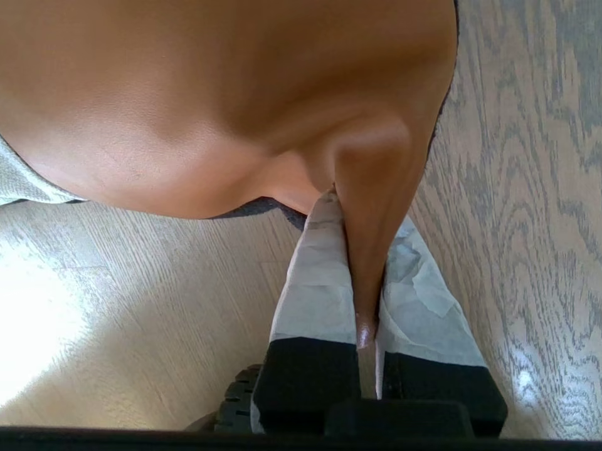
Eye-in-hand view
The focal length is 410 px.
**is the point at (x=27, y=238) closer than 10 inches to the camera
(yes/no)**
no

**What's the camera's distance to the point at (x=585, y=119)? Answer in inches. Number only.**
10.5

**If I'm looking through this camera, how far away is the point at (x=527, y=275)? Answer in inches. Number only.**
13.3

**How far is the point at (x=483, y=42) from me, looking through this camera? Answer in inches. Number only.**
10.6

